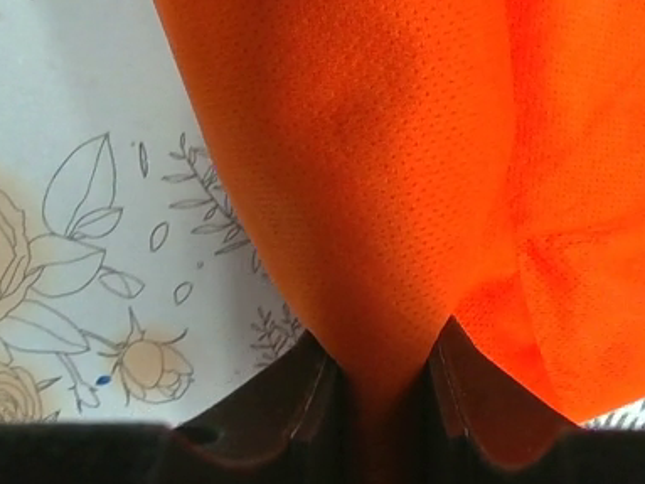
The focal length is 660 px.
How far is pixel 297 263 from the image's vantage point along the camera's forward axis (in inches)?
4.17

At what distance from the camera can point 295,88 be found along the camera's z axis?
98 millimetres

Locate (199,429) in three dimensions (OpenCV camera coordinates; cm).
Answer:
(-1.4, 2.1, 7.8)

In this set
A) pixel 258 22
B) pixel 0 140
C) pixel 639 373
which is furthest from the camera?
pixel 639 373

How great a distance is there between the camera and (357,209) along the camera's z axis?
0.100m

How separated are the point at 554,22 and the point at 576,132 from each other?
27mm

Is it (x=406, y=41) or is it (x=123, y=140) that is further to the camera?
(x=123, y=140)

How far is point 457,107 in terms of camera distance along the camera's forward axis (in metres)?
0.103

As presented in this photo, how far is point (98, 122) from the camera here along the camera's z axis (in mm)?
154

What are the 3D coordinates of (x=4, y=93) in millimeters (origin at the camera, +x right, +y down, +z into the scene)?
(-68, -32, 149)

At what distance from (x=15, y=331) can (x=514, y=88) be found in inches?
5.11

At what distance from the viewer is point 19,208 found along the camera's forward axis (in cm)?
15.6

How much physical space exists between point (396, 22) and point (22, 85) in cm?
9.2

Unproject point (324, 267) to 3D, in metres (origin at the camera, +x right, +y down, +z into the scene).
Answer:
(0.000, 0.004, 0.103)

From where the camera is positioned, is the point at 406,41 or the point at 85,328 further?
the point at 85,328

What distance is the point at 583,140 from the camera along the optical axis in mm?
156

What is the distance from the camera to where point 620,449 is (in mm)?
33

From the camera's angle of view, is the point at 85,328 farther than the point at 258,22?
Yes

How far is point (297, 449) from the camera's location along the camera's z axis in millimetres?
69

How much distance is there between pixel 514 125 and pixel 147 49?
0.278 ft

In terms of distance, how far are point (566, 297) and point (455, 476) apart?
0.116 meters

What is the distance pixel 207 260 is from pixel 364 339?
0.241 ft

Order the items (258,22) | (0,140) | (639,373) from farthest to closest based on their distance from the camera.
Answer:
(639,373) → (0,140) → (258,22)
